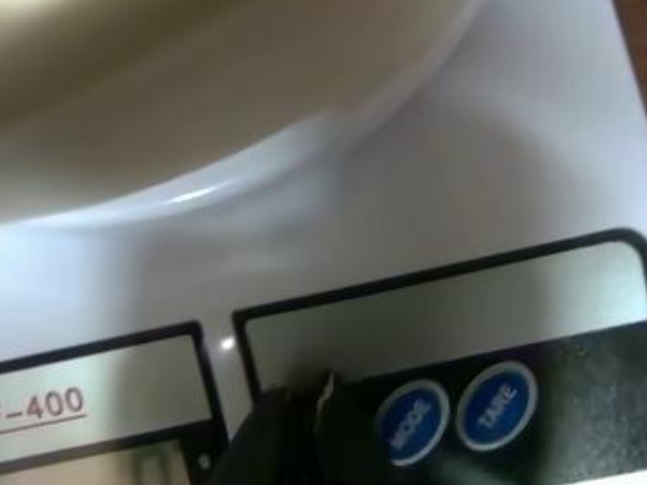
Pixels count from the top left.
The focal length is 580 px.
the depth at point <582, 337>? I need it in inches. Point <582, 337> sits about 3.6 in away.
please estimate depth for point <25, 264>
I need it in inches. Roughly 3.8 in from the viewpoint.
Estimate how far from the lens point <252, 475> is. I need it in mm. 67 mm, roughly.
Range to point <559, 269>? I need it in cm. Close to 9.1 cm.
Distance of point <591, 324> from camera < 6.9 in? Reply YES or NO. YES
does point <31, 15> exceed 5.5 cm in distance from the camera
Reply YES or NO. YES
